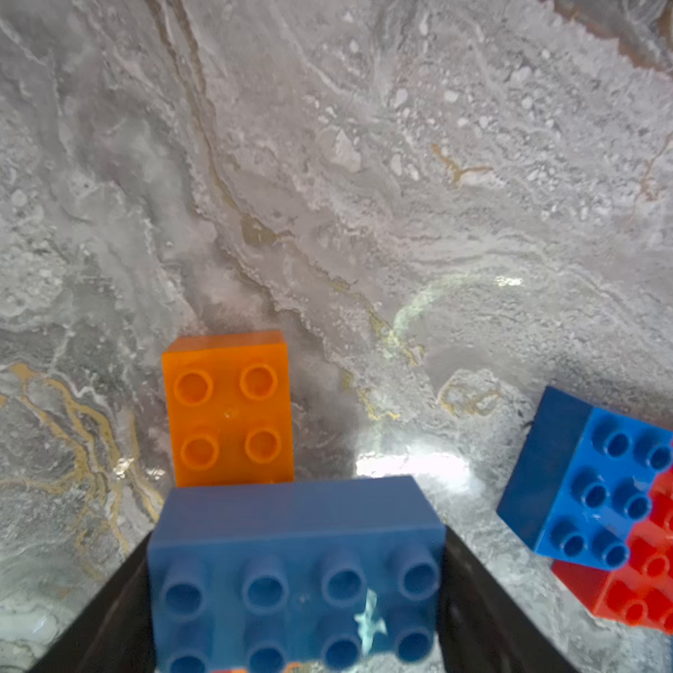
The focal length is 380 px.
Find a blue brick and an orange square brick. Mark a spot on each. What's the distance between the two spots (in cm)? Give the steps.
Blue brick: at (280, 564), depth ~ 8.0 cm
Orange square brick: at (224, 374), depth ~ 9.6 cm
Difference in the image plane ~ 3.9 cm
Depth difference = 9.6 - 8.0 = 1.6 cm
Distance = sqrt(difference in the image plane**2 + depth difference**2) = sqrt(3.9**2 + 1.6**2) = 4.2 cm
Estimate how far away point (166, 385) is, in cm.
9.4
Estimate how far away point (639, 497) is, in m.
0.12
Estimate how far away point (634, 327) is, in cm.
13.1
